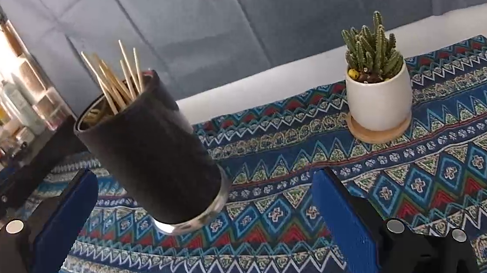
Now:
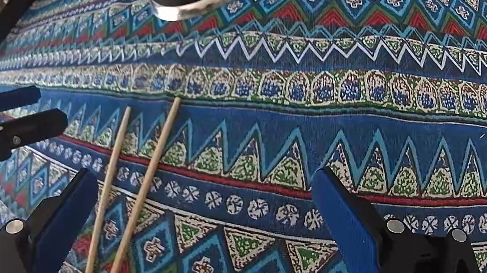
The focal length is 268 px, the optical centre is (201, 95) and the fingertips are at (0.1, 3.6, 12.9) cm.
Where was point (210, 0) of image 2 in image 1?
[197, 218]
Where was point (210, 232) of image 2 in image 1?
out of view
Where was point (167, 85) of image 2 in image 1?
out of view
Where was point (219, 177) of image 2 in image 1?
out of view
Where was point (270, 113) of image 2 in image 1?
out of view
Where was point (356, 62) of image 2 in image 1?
out of view
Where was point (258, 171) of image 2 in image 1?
out of view
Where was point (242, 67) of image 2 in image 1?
out of view
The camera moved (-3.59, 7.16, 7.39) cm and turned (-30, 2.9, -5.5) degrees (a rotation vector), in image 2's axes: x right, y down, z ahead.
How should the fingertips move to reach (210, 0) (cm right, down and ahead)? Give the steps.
Match in image 1: (197, 218)
Lens distortion: too large to triangulate
Depth by eye: about 24.2 cm
Right of the camera: about 0.9 cm
Down from the camera: about -9.0 cm
Offset = (right, down, depth) - fingertips = (0.9, -9.0, 24.2) - (0.1, 3.6, 12.9) = (0.8, -12.6, 11.3) cm
If I closed now, would that point be between the fingertips? no
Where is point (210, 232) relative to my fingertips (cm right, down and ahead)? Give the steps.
Match in image 1: out of view, so can't triangulate
Depth by eye: about 14.0 cm
Right of the camera: about 0.5 cm
Down from the camera: about 7.9 cm
Offset = (right, down, depth) - fingertips = (0.5, 7.9, 14.0) - (0.1, 3.6, 12.9) = (0.4, 4.3, 1.1) cm
If I closed now, would that point be between the fingertips? no
